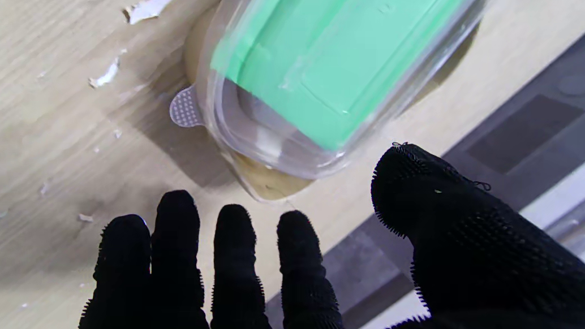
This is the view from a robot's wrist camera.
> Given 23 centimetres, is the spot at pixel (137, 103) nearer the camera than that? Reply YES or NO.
YES.
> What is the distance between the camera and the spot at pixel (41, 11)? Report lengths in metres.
0.099 metres.
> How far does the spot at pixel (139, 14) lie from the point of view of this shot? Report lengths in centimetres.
11.9 centimetres.
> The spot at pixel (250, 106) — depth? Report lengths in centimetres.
12.8 centimetres.
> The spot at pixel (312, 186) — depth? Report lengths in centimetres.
29.1 centimetres.
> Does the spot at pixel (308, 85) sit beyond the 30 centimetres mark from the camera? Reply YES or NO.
NO.
